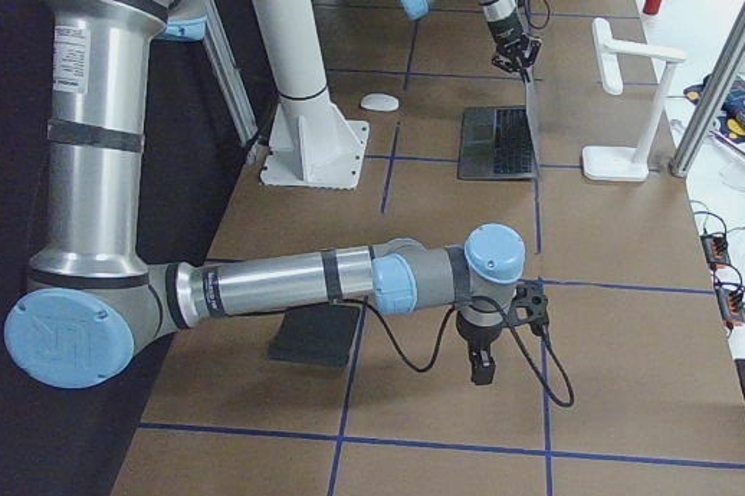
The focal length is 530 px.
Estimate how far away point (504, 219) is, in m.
1.351
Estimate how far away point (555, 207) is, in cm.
137.4
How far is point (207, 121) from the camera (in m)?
1.424
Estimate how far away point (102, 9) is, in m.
0.522
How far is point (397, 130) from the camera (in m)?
1.555
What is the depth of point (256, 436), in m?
1.028
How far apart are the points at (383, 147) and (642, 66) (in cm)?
91.5
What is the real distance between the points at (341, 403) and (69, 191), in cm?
63.4
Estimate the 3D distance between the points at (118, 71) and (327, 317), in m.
0.704
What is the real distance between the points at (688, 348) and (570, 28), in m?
1.285
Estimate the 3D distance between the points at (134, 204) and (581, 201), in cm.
107.2
